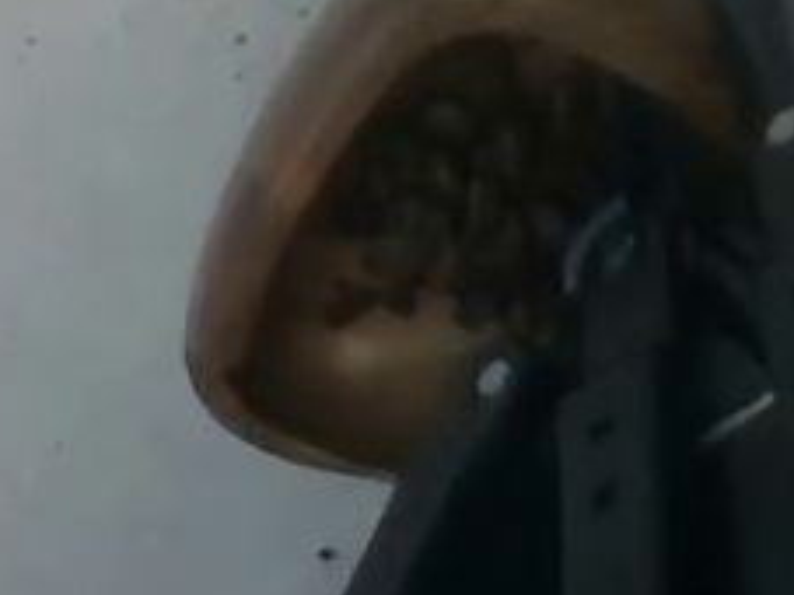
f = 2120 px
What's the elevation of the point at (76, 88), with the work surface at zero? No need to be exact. ~0 cm
